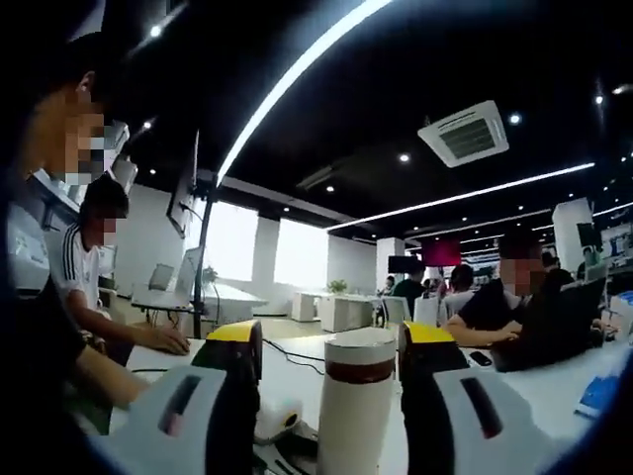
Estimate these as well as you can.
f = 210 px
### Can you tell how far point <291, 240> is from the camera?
18.6 feet

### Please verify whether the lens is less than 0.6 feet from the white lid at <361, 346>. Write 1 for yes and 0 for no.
1

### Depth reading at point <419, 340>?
0.3 feet

